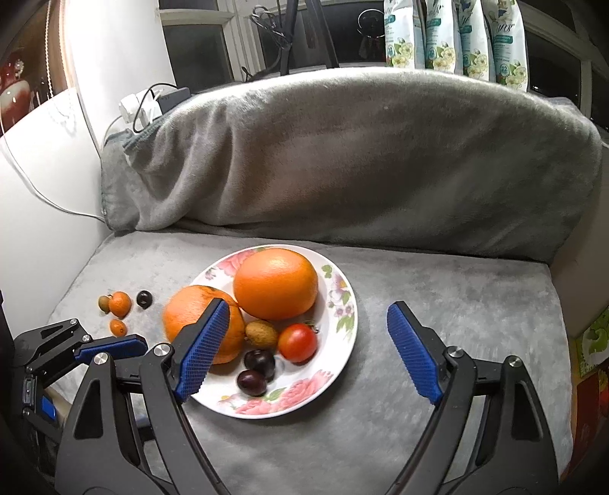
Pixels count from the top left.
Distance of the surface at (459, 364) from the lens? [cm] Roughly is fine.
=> 6 cm
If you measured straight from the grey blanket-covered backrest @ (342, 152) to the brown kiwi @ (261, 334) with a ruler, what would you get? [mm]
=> 176 mm
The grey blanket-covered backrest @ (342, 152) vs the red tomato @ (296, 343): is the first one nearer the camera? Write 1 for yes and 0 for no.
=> 0
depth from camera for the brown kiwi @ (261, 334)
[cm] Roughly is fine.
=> 18 cm
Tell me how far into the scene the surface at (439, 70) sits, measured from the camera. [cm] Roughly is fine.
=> 24 cm
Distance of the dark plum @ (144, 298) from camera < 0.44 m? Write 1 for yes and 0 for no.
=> 1
